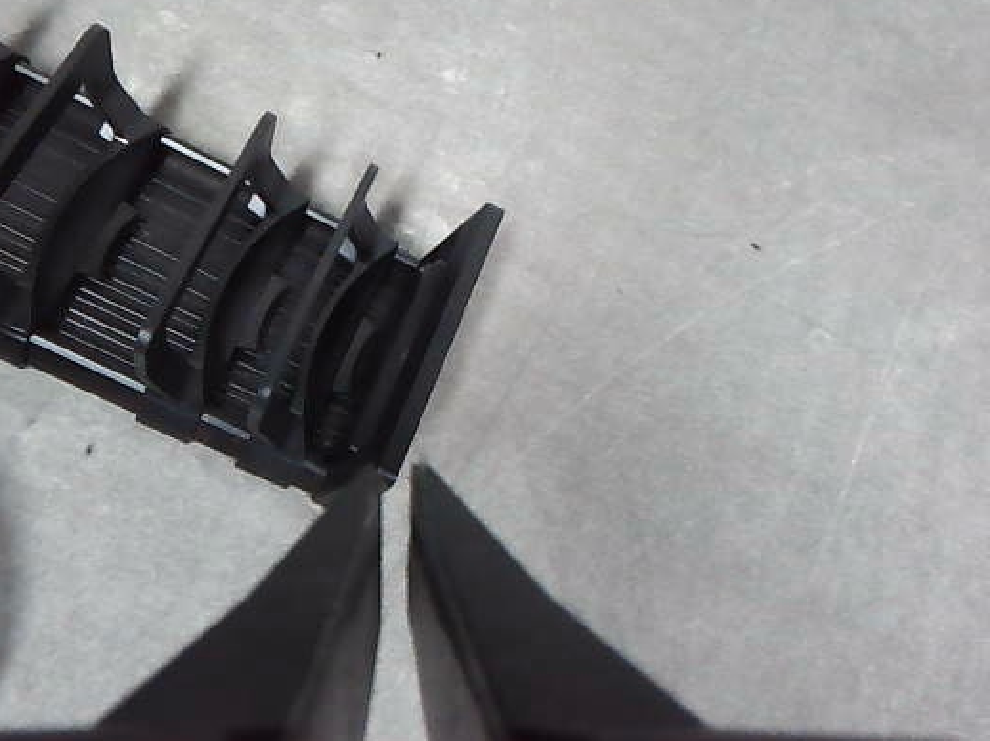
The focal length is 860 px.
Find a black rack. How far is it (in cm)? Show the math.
Location: (207, 340)
Edge pixels: (7, 358), (127, 96)
Size in the image = sqrt((127 - 7)^2 + (358 - 96)^2) = 288 px
True size ≈ 11.5 cm
Distance = focal length * true size / size in the image = 860 * 11.5 / 288 = 34.3 cm
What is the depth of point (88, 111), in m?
0.351
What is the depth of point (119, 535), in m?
0.327
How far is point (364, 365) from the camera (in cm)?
36.3
